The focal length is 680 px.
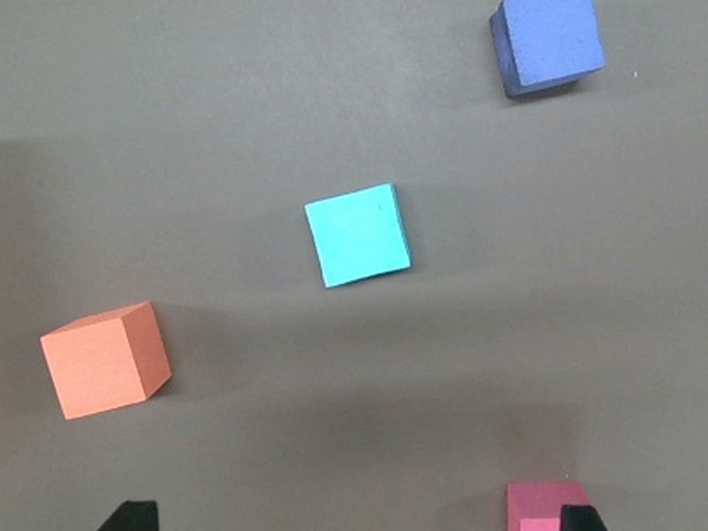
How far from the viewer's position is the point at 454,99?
51.1 centimetres

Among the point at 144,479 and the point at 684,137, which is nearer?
the point at 684,137

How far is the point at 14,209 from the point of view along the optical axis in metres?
0.542

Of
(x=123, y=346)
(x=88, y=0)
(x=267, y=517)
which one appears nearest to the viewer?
(x=123, y=346)

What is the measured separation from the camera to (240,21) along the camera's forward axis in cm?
51.2

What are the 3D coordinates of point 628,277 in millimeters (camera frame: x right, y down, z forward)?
(216, 10, 521)

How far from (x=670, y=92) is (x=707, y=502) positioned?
13.25 inches

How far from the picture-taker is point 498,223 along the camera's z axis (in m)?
0.521

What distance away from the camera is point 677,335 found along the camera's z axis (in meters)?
0.524

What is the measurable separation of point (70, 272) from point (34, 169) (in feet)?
0.274

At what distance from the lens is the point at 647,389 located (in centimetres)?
53.2

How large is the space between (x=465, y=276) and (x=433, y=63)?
0.164m

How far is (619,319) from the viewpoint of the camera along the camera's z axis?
1.724ft

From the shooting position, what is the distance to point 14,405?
564 mm

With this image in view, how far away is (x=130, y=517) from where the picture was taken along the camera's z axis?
14.2 cm

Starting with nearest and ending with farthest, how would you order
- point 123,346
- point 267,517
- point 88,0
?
1. point 123,346
2. point 88,0
3. point 267,517

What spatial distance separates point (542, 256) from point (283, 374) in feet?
0.739

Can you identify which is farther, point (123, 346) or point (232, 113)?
point (232, 113)

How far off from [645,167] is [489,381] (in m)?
0.207

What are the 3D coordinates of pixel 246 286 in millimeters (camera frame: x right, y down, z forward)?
(-83, 16, 540)

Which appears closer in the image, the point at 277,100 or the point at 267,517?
the point at 277,100

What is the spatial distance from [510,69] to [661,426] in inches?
12.24

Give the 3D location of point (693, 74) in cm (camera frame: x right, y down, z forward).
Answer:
(25.8, -14.6, 49.6)
